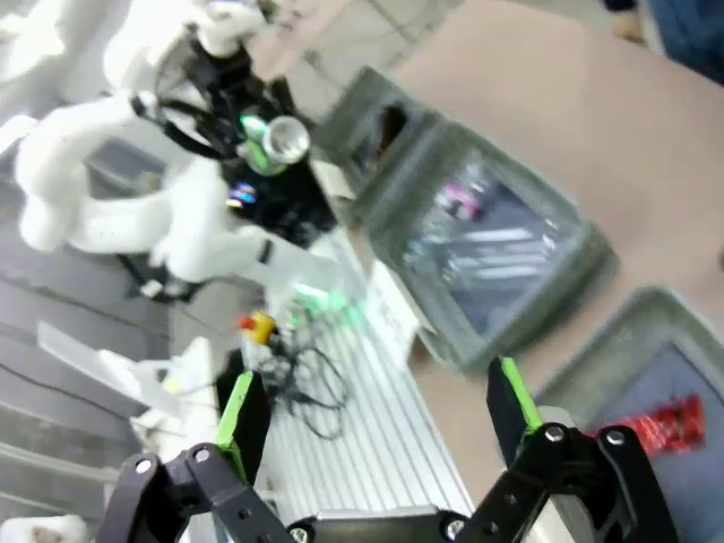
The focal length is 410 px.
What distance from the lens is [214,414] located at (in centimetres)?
96.6

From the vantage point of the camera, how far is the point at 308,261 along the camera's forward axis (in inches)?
36.78

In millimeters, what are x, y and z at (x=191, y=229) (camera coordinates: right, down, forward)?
(-348, -119, 835)

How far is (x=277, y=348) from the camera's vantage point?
1019 mm

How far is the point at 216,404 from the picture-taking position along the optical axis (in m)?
0.99

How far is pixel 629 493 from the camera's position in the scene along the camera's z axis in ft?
0.22

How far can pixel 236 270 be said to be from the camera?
3.042 ft

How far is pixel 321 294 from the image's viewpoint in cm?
93.3

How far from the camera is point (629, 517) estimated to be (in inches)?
2.45

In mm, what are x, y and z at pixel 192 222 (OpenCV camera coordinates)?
(-345, -133, 832)

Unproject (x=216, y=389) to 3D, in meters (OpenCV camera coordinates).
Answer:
(-0.371, 0.284, 1.049)

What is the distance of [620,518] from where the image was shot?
0.07 m
